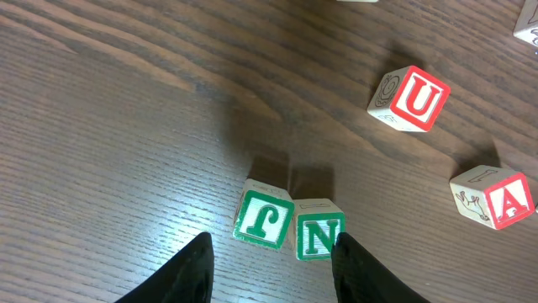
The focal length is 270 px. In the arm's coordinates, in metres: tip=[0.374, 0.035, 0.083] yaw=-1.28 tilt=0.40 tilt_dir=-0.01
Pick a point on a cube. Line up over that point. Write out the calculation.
Cube: at (264, 214)
Going straight down, the gripper lands at: (255, 203)
Gap right in the image ≈ 0.004 m
Gap up in the image ≈ -0.007 m
Image right, in the arm's axes = (cos(yaw), sin(yaw)) = (cos(-1.28), sin(-1.28)) = (0.287, -0.958)
Image up, in the arm's axes = (-sin(yaw), cos(yaw)) = (0.958, 0.287)
Move = gap right × image right + gap up × image up = 0.004 × (0.287, -0.958) + (-0.007) × (0.958, 0.287) = (-0.006, -0.006) m
Goal = tip + move = (0.374, 0.035) + (-0.006, -0.006) = (0.368, 0.029) m
Distance to move = √((-0.006)² + (-0.006)²) = 0.008 m
Already lined up (within 0.02 m)? 0.008 < 0.02, so yes
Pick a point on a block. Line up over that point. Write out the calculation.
Block: at (406, 105)
Going straight down, the gripper lands at: (255, 203)
Gap right in the image ≈ 0.088 m
Gap up in the image ≈ 0.057 m
Image right, in the arm's axes = (cos(yaw), sin(yaw)) = (cos(-1.28), sin(-1.28)) = (0.287, -0.958)
Image up, in the arm's axes = (-sin(yaw), cos(yaw)) = (0.958, 0.287)
Move = gap right × image right + gap up × image up = 0.088 × (0.287, -0.958) + 0.057 × (0.958, 0.287) = (0.080, -0.068) m
Goal = tip + move = (0.374, 0.035) + (0.080, -0.068) = (0.454, -0.033) m
Distance to move = √(0.080² + (-0.068)²) = 0.105 m
Already lined up (within 0.02 m)? 0.105 ≥ 0.02, so no
